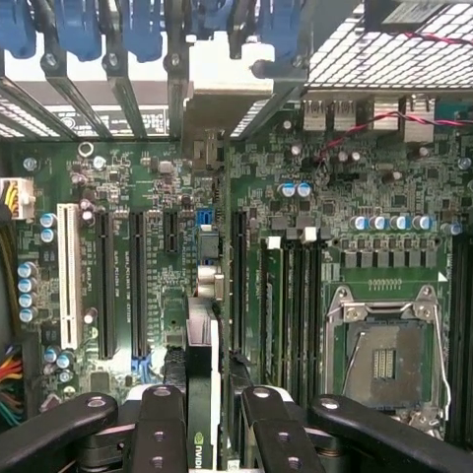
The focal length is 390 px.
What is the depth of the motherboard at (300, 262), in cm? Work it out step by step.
True size ~ 27.5 cm
Endpoints: (19, 249), (453, 270)
Apparent size = sqrt((453 - 19)**2 + (270 - 249)**2) = 435 px
Distance from the camera = focal length * true size / apparent size = 390 * 27.5 / 435 = 24.7 cm
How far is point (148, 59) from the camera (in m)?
0.12
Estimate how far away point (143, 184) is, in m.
0.24
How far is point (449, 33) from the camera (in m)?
0.13
